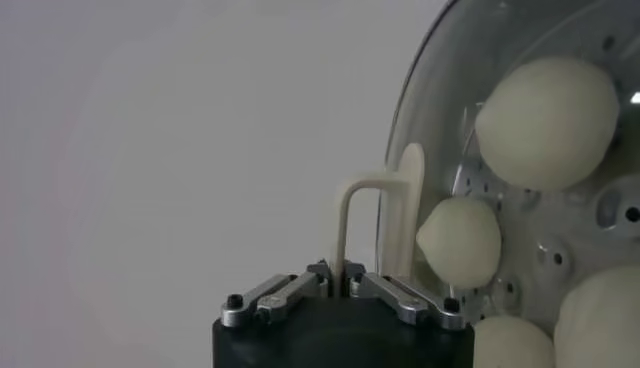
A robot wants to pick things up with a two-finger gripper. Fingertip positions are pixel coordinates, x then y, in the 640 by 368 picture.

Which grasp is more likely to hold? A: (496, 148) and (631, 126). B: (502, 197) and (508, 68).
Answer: A

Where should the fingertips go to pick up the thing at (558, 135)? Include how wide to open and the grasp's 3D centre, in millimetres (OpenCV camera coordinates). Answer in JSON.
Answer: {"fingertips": [[539, 203], [553, 49]], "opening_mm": 88, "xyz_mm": [129, -33, 187]}

